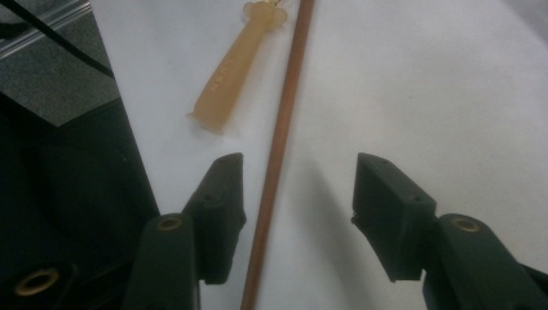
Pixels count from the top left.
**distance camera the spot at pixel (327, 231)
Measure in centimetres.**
13.5 centimetres

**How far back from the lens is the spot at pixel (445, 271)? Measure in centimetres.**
6.1 centimetres

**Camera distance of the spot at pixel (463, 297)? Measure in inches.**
2.0 inches

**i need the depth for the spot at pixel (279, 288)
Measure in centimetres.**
13.2 centimetres

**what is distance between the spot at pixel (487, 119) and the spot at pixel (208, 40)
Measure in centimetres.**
15.7 centimetres

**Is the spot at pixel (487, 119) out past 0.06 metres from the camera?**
Yes

